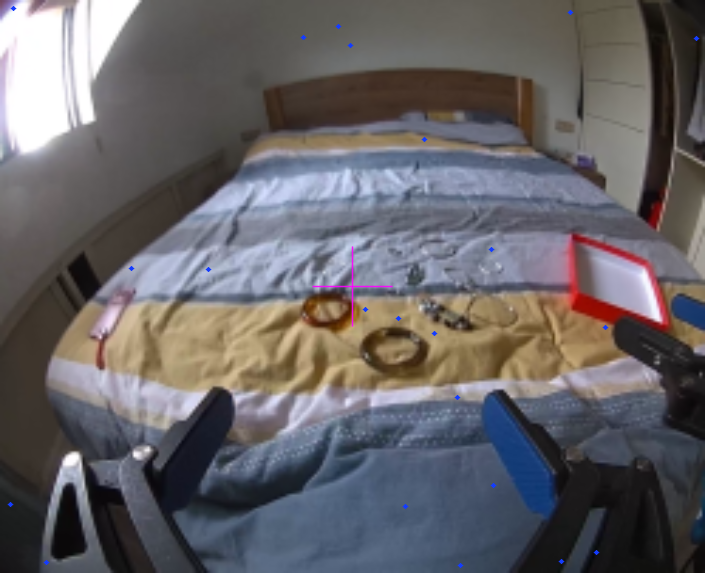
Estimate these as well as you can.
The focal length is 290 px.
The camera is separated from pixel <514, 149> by 52.4 in.
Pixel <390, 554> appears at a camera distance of 5.7 in.
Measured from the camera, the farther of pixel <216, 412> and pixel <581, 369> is pixel <581, 369>.
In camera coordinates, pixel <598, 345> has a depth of 12.1 in.
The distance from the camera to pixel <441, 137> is 57.8 in.
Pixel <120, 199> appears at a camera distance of 43.5 in.
